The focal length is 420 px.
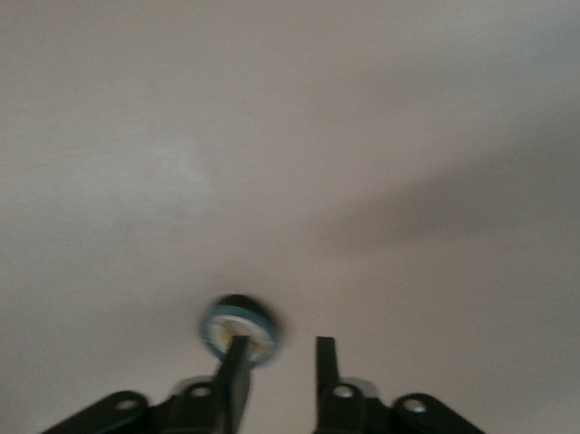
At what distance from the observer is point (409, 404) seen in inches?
4.26

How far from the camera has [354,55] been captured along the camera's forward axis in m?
0.260

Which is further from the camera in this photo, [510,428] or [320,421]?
[510,428]

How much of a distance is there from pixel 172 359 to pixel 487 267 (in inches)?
9.55

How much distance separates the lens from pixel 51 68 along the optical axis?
0.268 m

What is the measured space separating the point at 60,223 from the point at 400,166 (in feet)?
0.777

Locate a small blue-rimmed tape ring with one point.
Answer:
[241, 326]

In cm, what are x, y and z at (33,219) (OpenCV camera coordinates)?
(-17.7, 0.2, 29.2)

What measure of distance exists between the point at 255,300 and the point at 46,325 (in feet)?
0.517

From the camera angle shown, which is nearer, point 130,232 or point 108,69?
point 108,69

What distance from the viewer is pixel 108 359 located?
317 millimetres

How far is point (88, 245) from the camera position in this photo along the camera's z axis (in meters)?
0.297

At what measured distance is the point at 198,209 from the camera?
0.292 m

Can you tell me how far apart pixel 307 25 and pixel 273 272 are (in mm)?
165

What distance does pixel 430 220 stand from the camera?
283 millimetres

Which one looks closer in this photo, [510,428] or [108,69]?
[108,69]

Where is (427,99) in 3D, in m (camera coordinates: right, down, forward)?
(0.089, -0.076, 0.265)

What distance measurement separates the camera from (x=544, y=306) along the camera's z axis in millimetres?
291
